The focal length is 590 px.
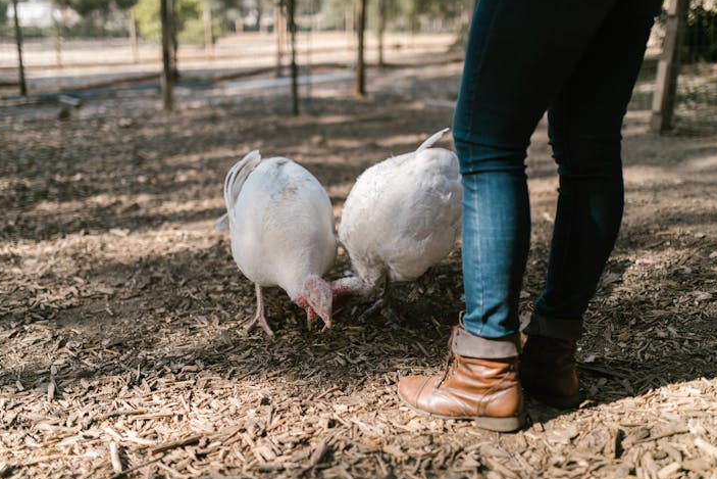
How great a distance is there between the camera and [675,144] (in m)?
5.38

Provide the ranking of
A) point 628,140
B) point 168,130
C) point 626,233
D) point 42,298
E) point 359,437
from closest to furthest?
1. point 359,437
2. point 42,298
3. point 626,233
4. point 628,140
5. point 168,130

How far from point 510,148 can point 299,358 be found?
4.06ft

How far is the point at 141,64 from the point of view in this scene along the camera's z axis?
50.5 feet

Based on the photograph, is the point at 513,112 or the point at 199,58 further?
the point at 199,58

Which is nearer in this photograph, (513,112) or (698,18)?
(513,112)

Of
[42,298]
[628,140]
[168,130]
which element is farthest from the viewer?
[168,130]

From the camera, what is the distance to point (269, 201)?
2.55 metres

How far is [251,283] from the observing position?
3.04 m

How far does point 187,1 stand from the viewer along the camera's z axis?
18.4 metres

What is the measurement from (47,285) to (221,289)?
0.90m

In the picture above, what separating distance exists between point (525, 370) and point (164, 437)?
1.11m

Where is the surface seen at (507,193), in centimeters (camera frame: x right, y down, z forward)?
(38, -12, 148)

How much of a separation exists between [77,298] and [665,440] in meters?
2.56

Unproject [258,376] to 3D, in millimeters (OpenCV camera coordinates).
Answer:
(-368, 503, 2169)

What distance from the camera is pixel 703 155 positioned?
4867mm

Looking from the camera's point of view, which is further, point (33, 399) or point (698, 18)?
point (698, 18)

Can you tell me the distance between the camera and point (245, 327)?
2572mm

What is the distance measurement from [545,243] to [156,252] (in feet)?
7.43

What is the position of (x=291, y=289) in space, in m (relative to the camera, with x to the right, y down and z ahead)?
(-0.28, 0.21, 2.43)

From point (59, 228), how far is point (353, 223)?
2332 millimetres

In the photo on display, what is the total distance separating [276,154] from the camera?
5742mm

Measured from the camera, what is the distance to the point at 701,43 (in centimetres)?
826
